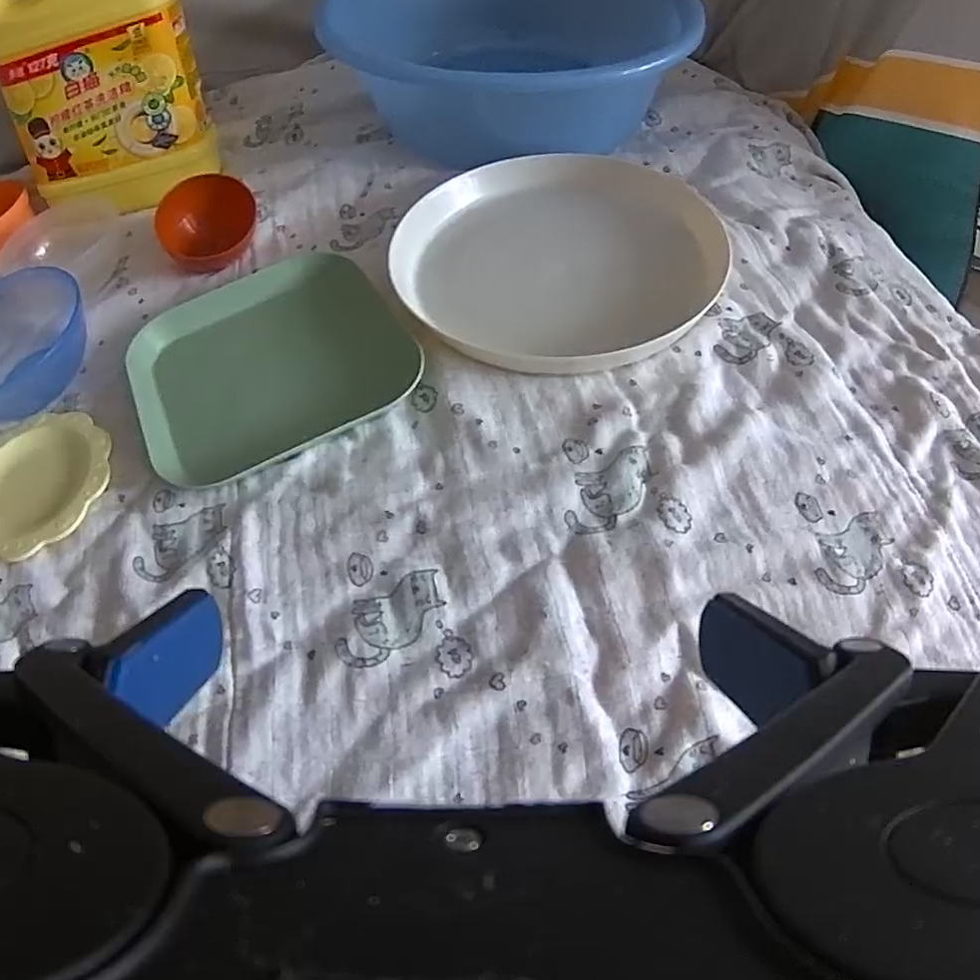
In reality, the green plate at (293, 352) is 145 mm wide.
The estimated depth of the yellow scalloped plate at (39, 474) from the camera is 347 mm.
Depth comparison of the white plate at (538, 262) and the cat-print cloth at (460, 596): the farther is the white plate.
